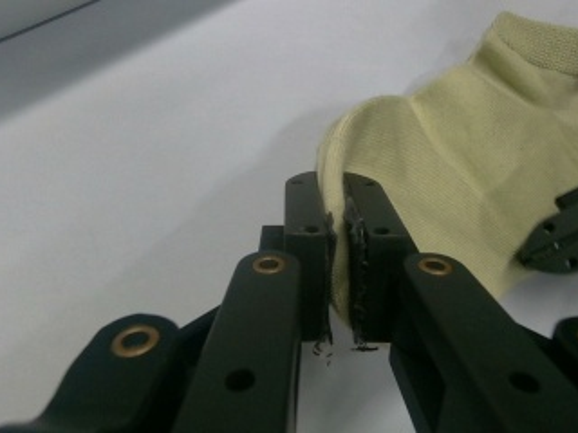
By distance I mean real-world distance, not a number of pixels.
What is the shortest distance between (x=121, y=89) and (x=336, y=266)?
0.344ft

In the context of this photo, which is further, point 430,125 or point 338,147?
point 430,125

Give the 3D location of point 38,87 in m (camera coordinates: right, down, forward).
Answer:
(-0.086, -0.045, 0.138)

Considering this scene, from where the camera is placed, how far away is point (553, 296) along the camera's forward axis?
13.7 cm

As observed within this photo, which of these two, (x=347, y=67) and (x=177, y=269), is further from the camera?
(x=347, y=67)

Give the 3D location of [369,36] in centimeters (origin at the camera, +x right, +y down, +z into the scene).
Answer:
(3.6, -8.0, 17.2)

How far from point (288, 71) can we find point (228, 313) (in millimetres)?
121

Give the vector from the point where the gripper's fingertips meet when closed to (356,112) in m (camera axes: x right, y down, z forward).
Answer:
(0.012, -0.027, 0.013)

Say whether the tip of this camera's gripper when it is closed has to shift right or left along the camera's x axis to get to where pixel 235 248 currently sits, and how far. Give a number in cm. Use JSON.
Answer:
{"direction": "left", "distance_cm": 2.6}

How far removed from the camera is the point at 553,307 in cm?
13.5

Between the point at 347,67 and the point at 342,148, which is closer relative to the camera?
the point at 342,148

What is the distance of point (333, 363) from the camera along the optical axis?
0.117 m

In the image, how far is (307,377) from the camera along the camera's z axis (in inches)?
4.48

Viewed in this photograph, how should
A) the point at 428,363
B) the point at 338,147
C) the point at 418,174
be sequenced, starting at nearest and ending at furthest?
the point at 428,363 < the point at 338,147 < the point at 418,174

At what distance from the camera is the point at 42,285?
0.371ft

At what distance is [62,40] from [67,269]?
8.8 centimetres

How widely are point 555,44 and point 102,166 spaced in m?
0.179

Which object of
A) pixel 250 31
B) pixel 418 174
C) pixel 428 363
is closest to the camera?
pixel 428 363

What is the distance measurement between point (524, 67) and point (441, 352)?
0.481 ft

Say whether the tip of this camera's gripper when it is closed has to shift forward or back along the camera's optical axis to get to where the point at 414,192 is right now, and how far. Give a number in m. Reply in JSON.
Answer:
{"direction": "forward", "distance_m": 0.023}

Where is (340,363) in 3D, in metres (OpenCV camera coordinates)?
(0.016, 0.044, 0.117)

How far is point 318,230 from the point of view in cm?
8.2

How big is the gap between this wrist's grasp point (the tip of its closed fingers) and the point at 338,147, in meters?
0.016

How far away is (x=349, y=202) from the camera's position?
0.313ft

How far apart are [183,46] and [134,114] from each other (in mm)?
37

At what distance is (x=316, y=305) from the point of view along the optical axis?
0.273 ft

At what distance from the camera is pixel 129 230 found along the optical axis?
0.404ft
